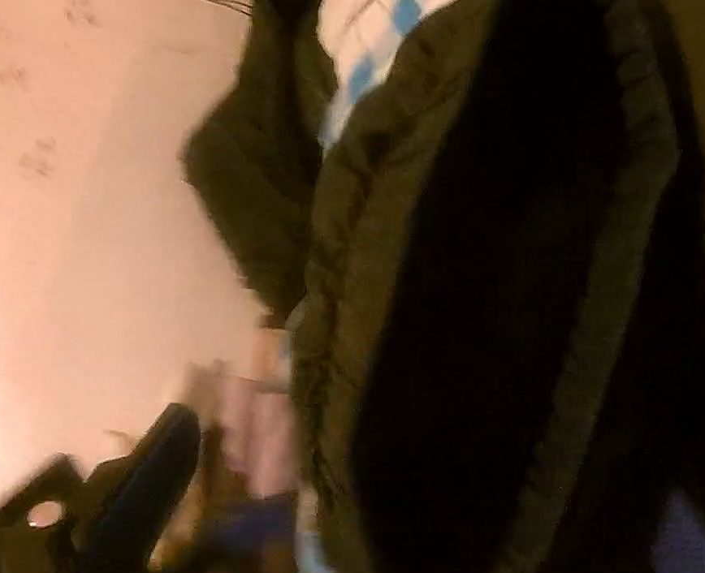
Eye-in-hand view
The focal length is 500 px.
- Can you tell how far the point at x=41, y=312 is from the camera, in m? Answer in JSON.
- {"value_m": 0.936}
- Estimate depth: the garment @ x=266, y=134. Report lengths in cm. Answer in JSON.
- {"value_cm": 81.0}
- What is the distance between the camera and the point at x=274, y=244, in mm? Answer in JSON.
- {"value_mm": 845}
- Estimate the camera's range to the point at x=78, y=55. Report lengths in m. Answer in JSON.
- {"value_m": 1.135}
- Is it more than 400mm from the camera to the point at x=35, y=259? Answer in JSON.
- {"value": true}
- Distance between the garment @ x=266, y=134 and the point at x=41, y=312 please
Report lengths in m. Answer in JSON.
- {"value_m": 0.633}
